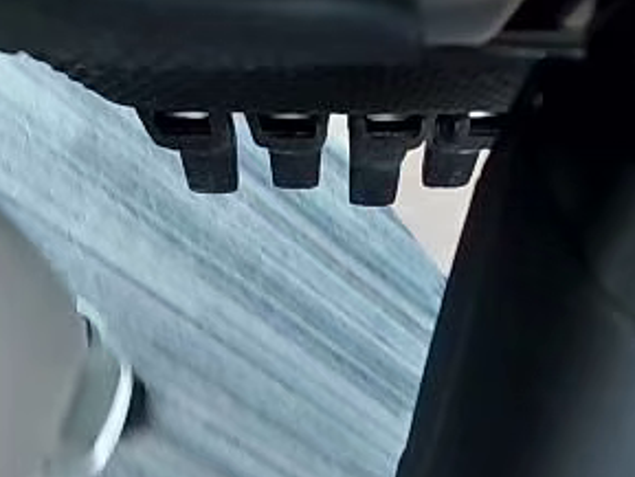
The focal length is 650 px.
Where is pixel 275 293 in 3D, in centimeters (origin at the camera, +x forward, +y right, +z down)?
(56.5, -3.5, 4.7)

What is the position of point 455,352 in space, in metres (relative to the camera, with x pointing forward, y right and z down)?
(0.063, 0.014, 0.011)

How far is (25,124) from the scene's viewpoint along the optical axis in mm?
506

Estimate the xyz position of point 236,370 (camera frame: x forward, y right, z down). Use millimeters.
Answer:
(542, -68, 110)

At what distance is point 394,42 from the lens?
0.199 feet

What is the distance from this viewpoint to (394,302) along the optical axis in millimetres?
610

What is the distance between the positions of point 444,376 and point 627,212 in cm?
2.6

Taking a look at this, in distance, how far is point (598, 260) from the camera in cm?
4.9

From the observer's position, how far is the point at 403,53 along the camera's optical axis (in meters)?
0.063

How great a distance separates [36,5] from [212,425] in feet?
1.656

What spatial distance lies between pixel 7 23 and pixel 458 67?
4.3 centimetres

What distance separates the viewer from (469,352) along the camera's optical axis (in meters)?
0.061

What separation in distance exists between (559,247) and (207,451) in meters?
0.514

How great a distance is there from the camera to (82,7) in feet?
0.190

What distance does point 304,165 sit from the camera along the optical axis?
0.159 m

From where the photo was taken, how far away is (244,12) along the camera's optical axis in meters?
0.057

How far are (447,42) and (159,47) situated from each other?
0.026m

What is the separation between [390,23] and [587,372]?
0.033 m
